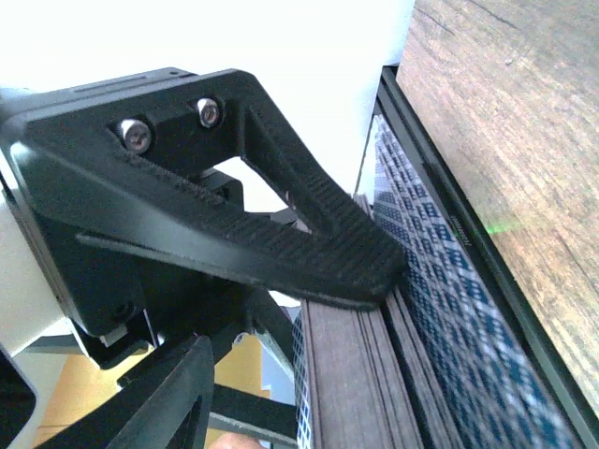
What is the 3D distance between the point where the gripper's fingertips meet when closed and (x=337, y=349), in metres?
0.037

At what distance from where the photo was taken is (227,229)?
6.7 centimetres

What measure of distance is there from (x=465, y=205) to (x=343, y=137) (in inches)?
12.60

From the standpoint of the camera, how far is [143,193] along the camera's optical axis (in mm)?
68

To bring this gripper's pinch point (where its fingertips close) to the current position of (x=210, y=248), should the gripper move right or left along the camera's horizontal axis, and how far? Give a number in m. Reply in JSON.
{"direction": "left", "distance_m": 0.018}

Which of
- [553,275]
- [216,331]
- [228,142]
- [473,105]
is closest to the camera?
[228,142]

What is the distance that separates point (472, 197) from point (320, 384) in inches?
10.89

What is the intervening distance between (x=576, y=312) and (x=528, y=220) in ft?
0.201

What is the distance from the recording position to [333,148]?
604 mm

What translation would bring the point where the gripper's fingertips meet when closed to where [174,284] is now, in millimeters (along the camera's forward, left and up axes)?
(38, 47, 12)

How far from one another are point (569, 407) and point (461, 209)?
0.156m

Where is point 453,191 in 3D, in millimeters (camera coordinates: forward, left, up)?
(321, -137, 29)

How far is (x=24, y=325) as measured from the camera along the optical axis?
0.369 feet

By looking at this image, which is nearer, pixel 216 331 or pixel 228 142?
pixel 228 142

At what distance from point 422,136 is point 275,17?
0.240 m

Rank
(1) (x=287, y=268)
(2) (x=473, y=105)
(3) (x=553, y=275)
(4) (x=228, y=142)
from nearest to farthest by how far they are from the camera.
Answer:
(1) (x=287, y=268), (4) (x=228, y=142), (3) (x=553, y=275), (2) (x=473, y=105)

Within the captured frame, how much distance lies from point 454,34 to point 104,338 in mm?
345

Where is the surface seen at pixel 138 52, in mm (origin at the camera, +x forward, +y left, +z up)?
(467, 205, 222)

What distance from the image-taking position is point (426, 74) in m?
0.370

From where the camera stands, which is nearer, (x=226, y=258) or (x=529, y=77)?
(x=226, y=258)

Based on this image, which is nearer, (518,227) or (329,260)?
(329,260)

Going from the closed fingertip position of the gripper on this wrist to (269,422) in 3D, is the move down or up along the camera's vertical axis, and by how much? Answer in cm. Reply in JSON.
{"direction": "down", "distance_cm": 2.4}

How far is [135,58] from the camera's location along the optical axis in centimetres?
47.2

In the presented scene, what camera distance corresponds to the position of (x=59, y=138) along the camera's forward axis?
0.072 meters

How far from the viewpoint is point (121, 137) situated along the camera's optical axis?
78 millimetres

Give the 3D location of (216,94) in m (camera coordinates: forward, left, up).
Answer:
(0.095, 0.021, 0.034)

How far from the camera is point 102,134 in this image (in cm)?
7.5
